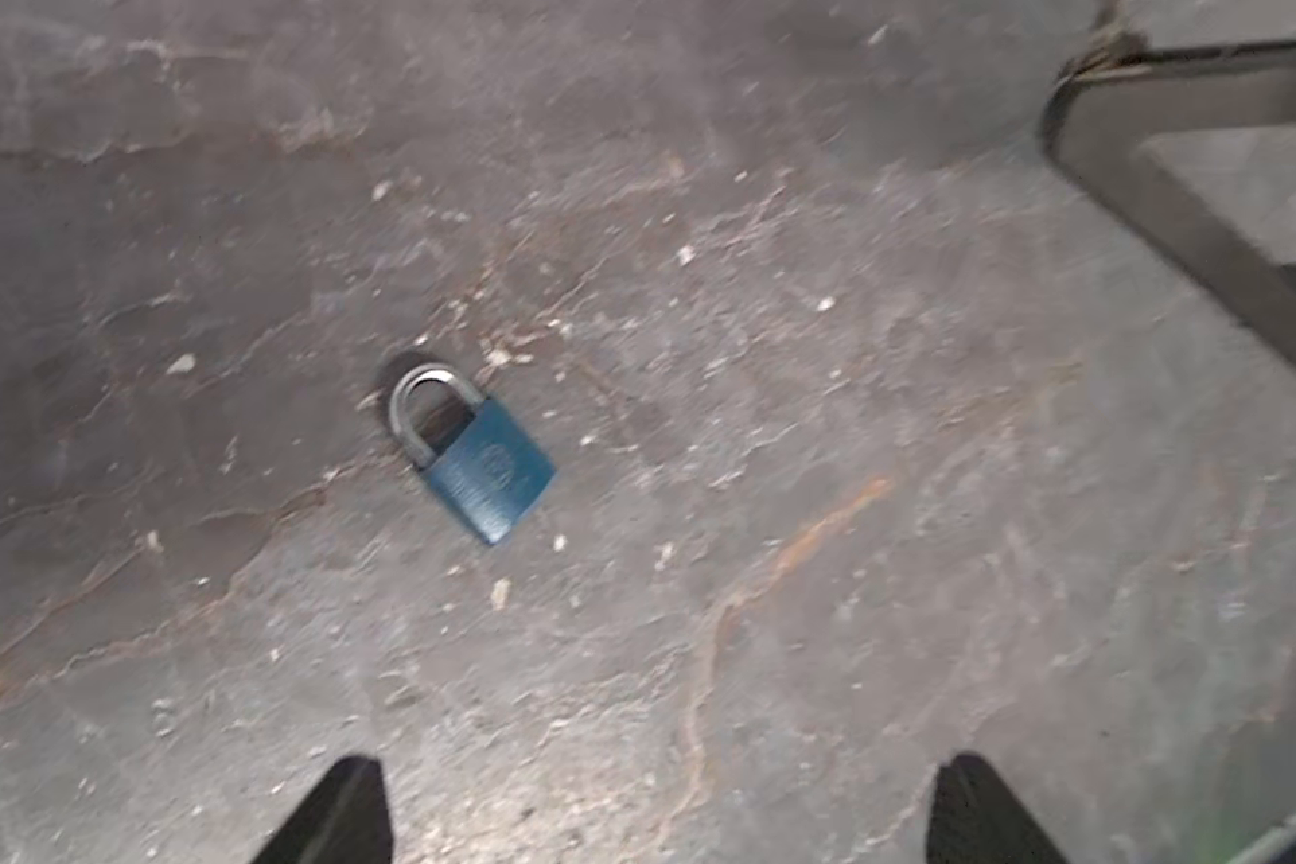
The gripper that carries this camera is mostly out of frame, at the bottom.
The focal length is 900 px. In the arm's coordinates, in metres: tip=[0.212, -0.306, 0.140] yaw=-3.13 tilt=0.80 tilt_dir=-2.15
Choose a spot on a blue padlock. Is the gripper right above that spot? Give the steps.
Blue padlock: at (477, 455)
Where the gripper would land: (352, 631)
Error right in the image ≈ 0.024 m
Error up in the image ≈ 0.038 m
Image right, in the arm's axes = (cos(yaw), sin(yaw)) = (cos(-3.13), sin(-3.13)) = (-1.000, -0.012)
Image up, in the arm's axes = (-sin(yaw), cos(yaw)) = (0.012, -1.000)
Move = error right × image right + error up × image up = 0.024 × (-1.000, -0.012) + 0.038 × (0.012, -1.000) = (-0.024, -0.038) m
Target = tip + move = (0.212, -0.306) + (-0.024, -0.038) = (0.188, -0.344) m
Distance to move = √((-0.024)² + (-0.038)²) = 0.045 m
Lined up (within 0.02 m)? 0.045 ≥ 0.02, so no
